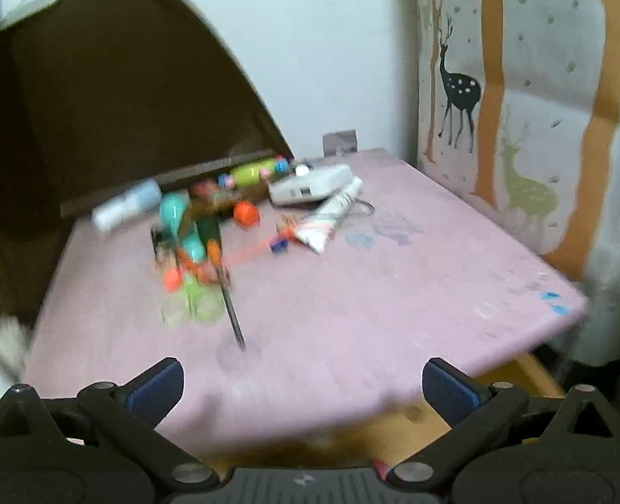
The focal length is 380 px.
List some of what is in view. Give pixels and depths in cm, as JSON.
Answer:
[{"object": "blurred green-and-orange screwdriver", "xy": [218, 262], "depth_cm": 33.3}, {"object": "white tube", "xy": [332, 217], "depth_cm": 37.5}, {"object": "pink table", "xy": [357, 313], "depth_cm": 27.6}, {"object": "teal toy", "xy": [173, 209], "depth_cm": 38.0}]

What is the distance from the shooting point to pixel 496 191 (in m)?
0.355

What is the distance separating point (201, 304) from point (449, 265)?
0.696 feet

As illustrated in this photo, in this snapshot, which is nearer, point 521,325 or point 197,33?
point 521,325

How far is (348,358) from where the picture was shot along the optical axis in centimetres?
24.1

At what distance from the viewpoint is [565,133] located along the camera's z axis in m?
0.258

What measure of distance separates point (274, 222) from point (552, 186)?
0.281 m

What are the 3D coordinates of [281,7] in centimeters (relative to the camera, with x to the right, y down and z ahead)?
(-3.6, -32.2, 42.3)

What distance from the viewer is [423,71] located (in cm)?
45.8

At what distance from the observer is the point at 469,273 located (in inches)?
11.99

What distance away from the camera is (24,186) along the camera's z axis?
1.108ft

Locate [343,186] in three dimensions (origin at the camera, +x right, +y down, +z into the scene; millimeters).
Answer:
(37, -72, 416)

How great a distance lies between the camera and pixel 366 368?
0.763ft

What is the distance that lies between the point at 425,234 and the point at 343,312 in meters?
0.135

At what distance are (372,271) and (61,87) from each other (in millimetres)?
417

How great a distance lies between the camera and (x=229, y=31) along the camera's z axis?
0.419 m

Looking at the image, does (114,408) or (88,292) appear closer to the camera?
(114,408)

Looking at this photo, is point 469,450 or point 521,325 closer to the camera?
point 469,450
